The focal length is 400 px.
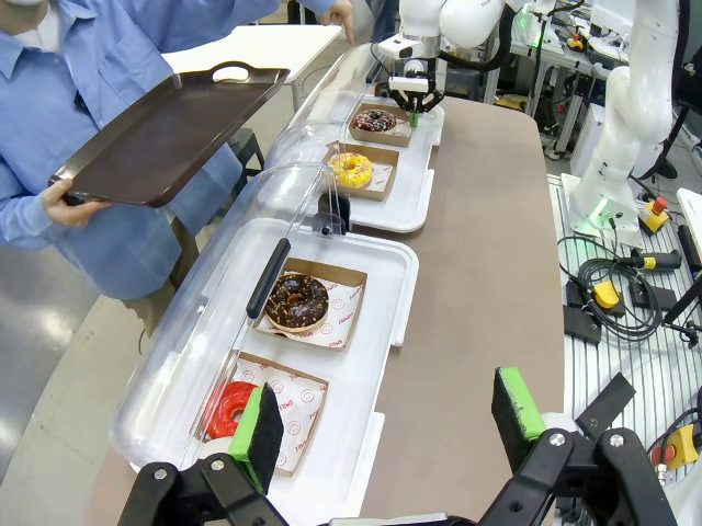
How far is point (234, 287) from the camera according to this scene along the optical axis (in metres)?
0.396

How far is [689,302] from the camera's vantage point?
0.560m

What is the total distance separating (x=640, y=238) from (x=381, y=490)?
91.6 cm

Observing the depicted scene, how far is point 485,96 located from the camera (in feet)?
6.849

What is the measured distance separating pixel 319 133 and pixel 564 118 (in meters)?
2.354

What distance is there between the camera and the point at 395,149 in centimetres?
82.2

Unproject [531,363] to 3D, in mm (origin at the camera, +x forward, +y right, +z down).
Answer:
(526, 264, 138)

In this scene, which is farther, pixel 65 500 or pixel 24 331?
pixel 24 331

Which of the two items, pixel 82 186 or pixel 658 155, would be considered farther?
pixel 658 155

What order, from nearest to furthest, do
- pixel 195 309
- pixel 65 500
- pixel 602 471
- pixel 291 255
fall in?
pixel 602 471, pixel 195 309, pixel 291 255, pixel 65 500

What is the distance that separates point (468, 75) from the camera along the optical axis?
221.3 cm

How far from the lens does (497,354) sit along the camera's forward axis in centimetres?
53.6

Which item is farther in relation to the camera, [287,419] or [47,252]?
[47,252]

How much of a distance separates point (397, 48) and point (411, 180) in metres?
0.272

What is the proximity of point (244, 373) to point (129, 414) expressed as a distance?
191 mm

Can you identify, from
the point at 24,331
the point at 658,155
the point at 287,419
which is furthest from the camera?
the point at 658,155

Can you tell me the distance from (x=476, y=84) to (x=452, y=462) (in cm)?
238.9

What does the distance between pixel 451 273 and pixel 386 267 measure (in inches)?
4.18

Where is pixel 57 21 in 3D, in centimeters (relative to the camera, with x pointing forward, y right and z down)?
(42.3, -47.5, -40.2)

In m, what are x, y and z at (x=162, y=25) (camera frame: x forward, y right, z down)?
(0.594, -0.354, -0.459)

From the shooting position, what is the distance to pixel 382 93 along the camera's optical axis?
0.922 meters

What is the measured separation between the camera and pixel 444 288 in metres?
0.608

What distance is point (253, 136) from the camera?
1.698 meters
